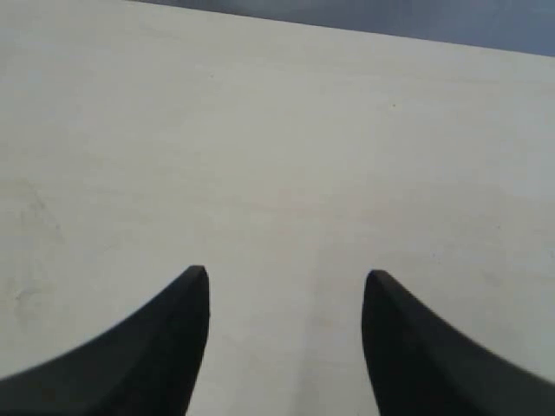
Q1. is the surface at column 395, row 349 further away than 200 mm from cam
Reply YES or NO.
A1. NO

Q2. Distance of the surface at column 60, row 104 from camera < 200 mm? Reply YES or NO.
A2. NO

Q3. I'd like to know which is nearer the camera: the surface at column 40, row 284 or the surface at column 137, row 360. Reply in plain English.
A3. the surface at column 137, row 360

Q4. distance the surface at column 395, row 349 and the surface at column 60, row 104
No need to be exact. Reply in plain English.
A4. It comes to 322 mm.

